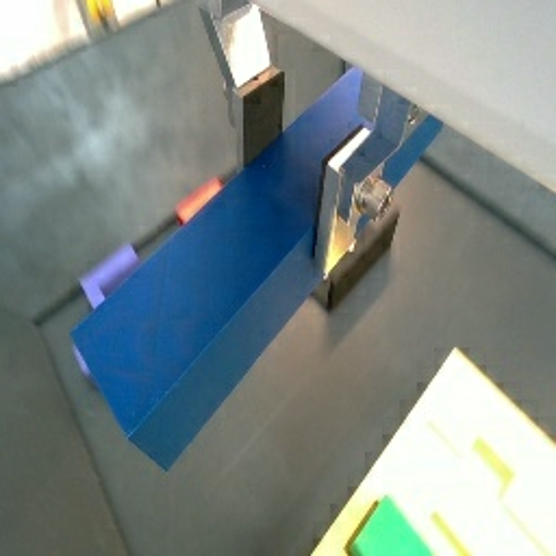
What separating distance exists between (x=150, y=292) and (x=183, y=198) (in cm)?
38.7

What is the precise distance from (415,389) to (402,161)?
240mm

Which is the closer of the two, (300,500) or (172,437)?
(172,437)

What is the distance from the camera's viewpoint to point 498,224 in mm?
467

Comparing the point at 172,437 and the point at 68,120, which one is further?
the point at 68,120

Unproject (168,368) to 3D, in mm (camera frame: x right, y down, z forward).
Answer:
(-35, 22, 114)

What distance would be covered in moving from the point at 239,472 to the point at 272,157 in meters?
0.252

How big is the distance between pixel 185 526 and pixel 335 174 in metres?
0.293

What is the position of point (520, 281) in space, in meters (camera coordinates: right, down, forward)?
(0.312, 0.001, 0.422)

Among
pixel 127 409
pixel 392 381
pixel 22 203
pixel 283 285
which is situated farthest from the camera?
pixel 22 203

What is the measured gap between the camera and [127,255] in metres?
0.424

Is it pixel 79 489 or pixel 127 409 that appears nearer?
pixel 127 409

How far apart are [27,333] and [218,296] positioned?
0.374 m

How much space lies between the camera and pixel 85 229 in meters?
0.436

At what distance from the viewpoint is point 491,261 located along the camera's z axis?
1.434 ft

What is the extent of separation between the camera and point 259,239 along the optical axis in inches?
5.53

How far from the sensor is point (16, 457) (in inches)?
11.48

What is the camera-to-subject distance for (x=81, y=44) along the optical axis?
0.427 meters

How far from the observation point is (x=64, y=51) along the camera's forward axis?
1.377 feet

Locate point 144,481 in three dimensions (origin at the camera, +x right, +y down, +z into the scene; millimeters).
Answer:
(-124, 147, 329)

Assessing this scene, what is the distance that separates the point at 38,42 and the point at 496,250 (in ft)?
3.988

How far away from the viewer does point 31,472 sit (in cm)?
29.1

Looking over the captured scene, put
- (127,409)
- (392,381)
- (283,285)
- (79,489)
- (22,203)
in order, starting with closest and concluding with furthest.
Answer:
(127,409)
(283,285)
(79,489)
(392,381)
(22,203)
